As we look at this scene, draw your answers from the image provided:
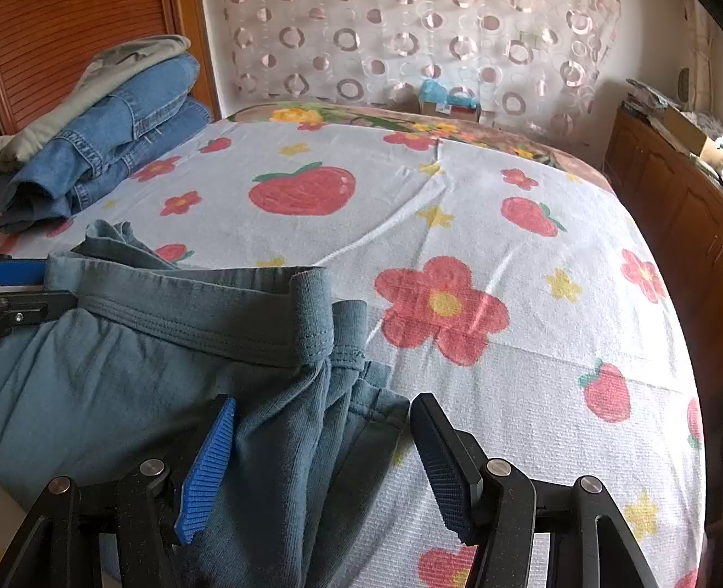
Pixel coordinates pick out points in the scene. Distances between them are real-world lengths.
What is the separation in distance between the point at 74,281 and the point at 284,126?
0.28 metres

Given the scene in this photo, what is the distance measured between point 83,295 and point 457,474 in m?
0.19

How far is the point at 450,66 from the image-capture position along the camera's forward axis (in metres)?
1.51

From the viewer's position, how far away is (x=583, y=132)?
146.6cm

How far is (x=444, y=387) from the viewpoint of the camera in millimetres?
132

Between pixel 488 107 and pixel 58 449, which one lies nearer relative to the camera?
pixel 58 449

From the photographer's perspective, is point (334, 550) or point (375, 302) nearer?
point (334, 550)

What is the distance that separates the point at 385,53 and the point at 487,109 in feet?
2.10

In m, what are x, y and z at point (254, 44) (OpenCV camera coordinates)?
(-0.592, -1.539, 1.575)

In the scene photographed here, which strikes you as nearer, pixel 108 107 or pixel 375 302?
pixel 375 302

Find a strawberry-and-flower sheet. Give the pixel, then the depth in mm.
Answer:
(441, 226), 208 mm

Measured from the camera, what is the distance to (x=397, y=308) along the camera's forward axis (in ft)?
0.53

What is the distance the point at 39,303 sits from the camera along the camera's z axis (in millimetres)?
116

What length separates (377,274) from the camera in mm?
176

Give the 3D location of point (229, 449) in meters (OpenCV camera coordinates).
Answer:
(-0.042, 0.051, 0.096)

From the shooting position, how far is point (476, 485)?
0.225ft

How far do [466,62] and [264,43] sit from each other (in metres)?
1.17

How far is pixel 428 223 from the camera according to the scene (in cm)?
21.0
